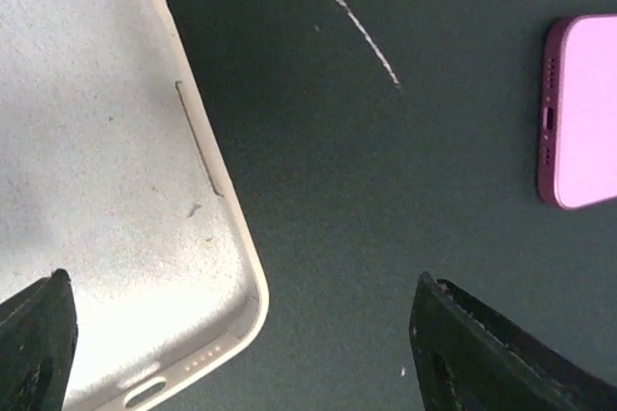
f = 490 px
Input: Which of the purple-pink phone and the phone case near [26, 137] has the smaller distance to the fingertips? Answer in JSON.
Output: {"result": "phone case"}
